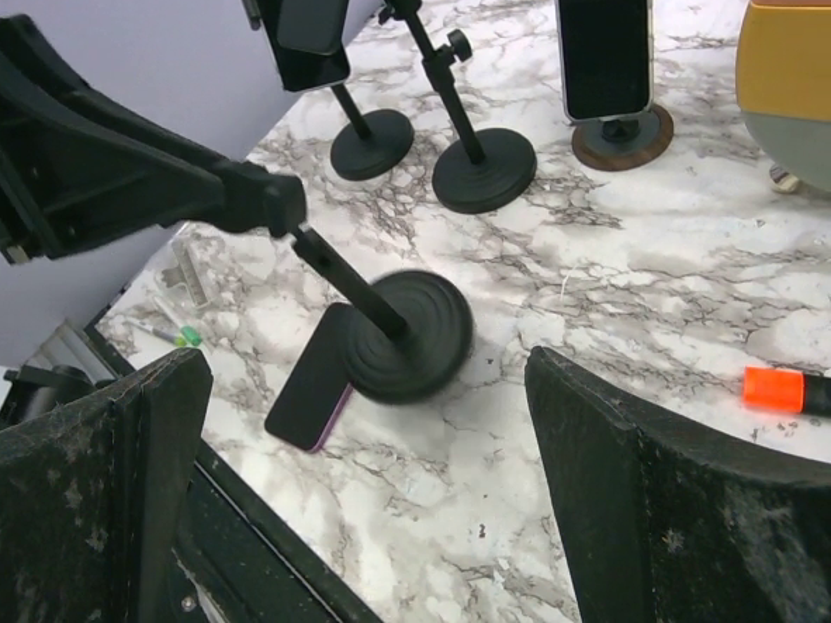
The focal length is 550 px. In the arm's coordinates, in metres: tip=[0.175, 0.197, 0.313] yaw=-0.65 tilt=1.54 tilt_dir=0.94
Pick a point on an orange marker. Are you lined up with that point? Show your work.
Orange marker: at (795, 391)
Going straight down, the gripper lands at: (556, 572)
Offset right in the picture ≈ 0.173 m
Offset up in the picture ≈ 0.088 m
Picture right, in the arm's axes = (cos(yaw), sin(yaw)) = (cos(-0.65), sin(-0.65)) = (0.796, -0.605)
Picture up, in the arm's axes = (-sin(yaw), cos(yaw)) = (0.605, 0.796)
Move = offset right × picture right + offset up × picture up = 0.173 × (0.796, -0.605) + 0.088 × (0.605, 0.796) = (0.191, -0.035) m
New position = tip + move = (0.175, 0.197) + (0.191, -0.035) = (0.366, 0.162) m
Distance to move = √(0.191² + (-0.035)²) = 0.194 m
Lined up (within 0.02 m)? 0.194 ≥ 0.02, so no
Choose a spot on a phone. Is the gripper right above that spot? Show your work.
Phone: at (314, 397)
Going straight down, the gripper lands at: (556, 572)
Offset right in the picture ≈ -0.194 m
Offset up in the picture ≈ 0.166 m
Picture right, in the arm's axes = (cos(yaw), sin(yaw)) = (cos(-0.65), sin(-0.65)) = (0.796, -0.605)
Picture up, in the arm's axes = (-sin(yaw), cos(yaw)) = (0.605, 0.796)
Move = offset right × picture right + offset up × picture up = -0.194 × (0.796, -0.605) + 0.166 × (0.605, 0.796) = (-0.054, 0.250) m
New position = tip + move = (0.175, 0.197) + (-0.054, 0.250) = (0.121, 0.447) m
Distance to move = √((-0.054)² + 0.250²) = 0.256 m
Lined up (within 0.02 m)? 0.256 ≥ 0.02, so no
